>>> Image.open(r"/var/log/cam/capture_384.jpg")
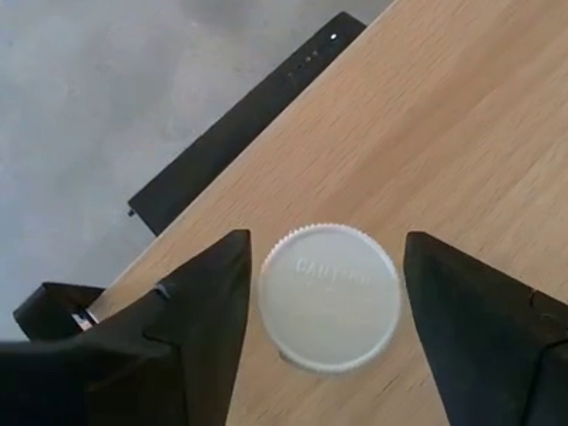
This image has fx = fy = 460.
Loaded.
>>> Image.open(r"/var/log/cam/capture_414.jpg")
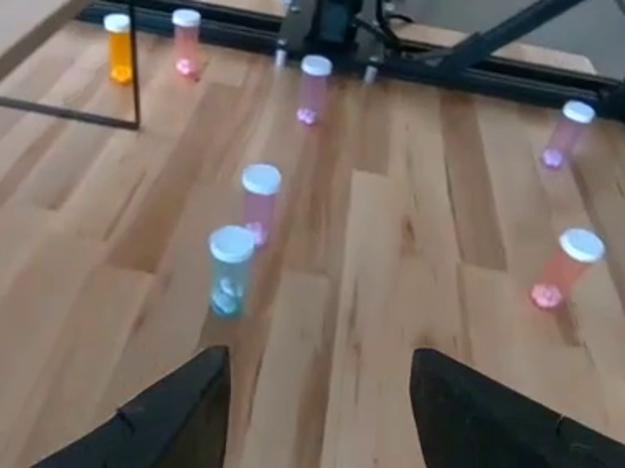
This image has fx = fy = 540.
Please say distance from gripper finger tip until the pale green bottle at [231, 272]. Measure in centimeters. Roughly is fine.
The gap is 23 centimeters.
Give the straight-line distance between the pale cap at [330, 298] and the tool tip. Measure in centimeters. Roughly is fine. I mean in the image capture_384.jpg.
Around 3 centimeters, I'd say.
